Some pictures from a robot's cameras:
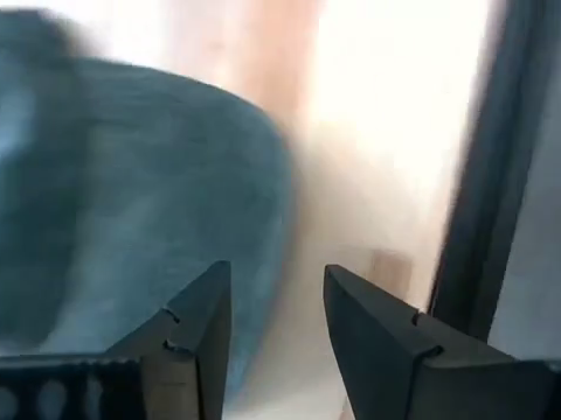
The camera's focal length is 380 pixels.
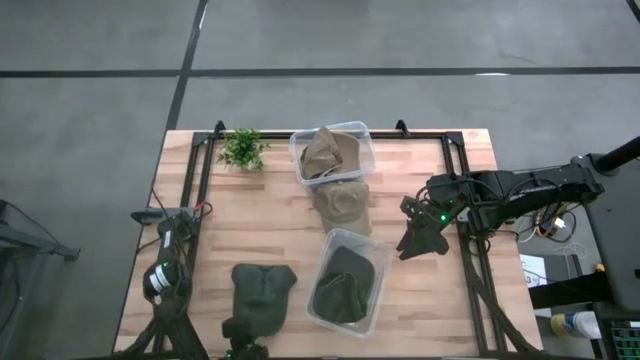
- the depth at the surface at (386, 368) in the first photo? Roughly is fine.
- About 3 inches
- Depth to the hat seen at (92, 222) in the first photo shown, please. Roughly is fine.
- About 6 inches
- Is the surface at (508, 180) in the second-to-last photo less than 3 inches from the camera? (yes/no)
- No
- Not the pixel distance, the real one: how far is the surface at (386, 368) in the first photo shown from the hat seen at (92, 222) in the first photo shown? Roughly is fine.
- About 5 inches
